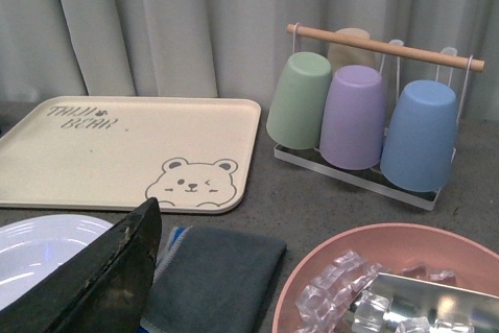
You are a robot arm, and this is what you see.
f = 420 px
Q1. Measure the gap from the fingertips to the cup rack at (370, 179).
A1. 446 mm

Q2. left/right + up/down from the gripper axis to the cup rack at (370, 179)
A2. 95 mm right, 267 mm down

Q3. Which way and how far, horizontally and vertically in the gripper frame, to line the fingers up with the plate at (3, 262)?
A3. 295 mm left, 265 mm down

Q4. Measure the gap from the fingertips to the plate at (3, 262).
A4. 448 mm

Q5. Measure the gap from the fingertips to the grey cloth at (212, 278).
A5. 337 mm

